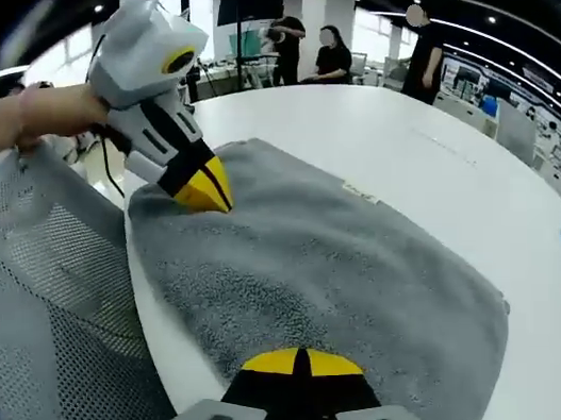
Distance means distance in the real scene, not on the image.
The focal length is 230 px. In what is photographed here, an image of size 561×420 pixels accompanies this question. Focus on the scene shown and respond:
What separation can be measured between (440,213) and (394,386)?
19.6 cm

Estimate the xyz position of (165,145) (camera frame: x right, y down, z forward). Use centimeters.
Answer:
(-8.7, -5.2, 15.1)

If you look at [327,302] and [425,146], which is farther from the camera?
[425,146]

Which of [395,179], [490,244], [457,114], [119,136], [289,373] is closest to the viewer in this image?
[289,373]

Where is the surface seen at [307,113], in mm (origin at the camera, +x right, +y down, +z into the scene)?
(54, -212, 454)

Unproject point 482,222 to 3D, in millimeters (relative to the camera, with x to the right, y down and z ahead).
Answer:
(251, 5, 197)

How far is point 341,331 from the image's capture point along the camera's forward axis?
0.110 m

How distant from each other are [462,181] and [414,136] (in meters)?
0.164

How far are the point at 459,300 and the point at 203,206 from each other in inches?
8.56

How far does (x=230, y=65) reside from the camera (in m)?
1.946

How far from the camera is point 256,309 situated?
122mm

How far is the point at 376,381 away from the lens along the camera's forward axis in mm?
86

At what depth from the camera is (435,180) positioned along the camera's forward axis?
26.1 cm

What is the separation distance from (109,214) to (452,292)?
33.9 centimetres

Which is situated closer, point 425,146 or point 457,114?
point 425,146

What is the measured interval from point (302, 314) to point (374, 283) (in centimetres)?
5.2

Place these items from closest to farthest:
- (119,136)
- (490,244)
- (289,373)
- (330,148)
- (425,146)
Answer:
1. (289,373)
2. (119,136)
3. (490,244)
4. (330,148)
5. (425,146)

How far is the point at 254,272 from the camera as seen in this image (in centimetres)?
14.0

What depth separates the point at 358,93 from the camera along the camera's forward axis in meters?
0.733

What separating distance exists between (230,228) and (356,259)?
9.6cm

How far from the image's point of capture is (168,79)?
5.39 inches

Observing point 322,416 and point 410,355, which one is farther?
point 410,355

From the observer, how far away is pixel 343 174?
0.255m
